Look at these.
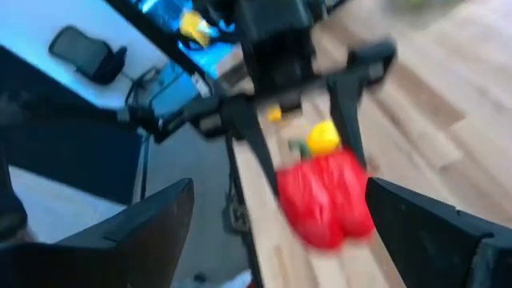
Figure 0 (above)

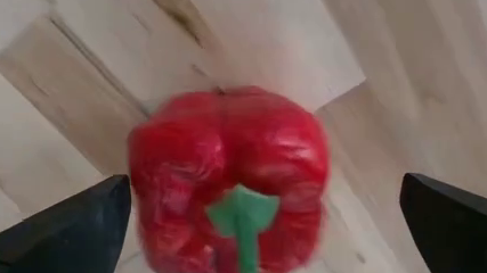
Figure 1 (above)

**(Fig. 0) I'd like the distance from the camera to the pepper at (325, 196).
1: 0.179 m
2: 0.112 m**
1: 0.179 m

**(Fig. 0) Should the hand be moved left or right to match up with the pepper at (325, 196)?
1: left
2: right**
2: right

